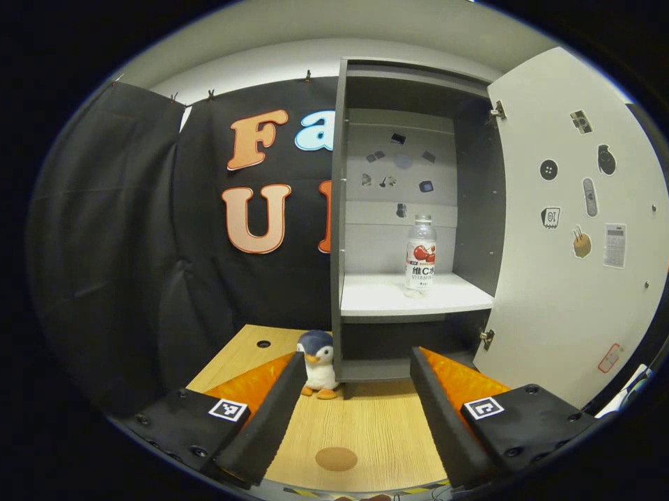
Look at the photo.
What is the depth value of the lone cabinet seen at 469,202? 541mm
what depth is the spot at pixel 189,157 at 838mm
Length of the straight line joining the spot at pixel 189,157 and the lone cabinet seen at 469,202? 1202mm
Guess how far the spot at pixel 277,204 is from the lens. 857mm
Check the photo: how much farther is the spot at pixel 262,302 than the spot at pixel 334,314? 534mm
